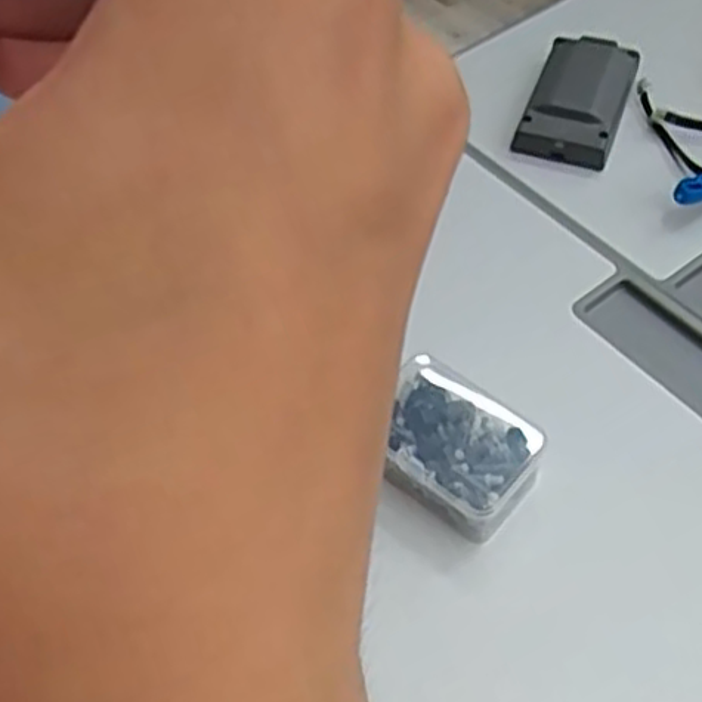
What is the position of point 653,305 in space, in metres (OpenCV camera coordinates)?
(0.156, -0.024, 0.453)

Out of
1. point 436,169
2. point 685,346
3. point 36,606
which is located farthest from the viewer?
point 685,346

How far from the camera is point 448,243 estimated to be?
1.437 feet

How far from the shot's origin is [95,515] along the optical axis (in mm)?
83

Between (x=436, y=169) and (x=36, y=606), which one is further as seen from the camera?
(x=436, y=169)

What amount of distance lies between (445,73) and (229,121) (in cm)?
3.7

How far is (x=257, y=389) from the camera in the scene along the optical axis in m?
0.089

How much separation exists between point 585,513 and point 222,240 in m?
0.326

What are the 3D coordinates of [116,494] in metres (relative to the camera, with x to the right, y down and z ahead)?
(-0.022, 0.013, 0.083)

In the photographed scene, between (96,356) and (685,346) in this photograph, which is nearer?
(96,356)

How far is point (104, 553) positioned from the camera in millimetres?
84

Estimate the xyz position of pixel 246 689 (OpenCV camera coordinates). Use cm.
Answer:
(-1.1, 3.5, 9.1)

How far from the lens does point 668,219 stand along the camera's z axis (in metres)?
0.482

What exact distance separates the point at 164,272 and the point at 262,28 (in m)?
0.026

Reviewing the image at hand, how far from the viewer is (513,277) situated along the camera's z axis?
17.59 inches

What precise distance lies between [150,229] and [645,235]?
17.21 inches

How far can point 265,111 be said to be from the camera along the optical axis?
8.5cm

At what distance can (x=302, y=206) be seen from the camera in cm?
8.8

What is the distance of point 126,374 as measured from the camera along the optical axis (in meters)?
0.084

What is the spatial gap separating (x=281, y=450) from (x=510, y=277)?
0.369m

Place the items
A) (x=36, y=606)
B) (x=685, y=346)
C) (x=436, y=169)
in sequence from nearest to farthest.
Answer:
(x=36, y=606), (x=436, y=169), (x=685, y=346)

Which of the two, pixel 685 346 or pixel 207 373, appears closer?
pixel 207 373
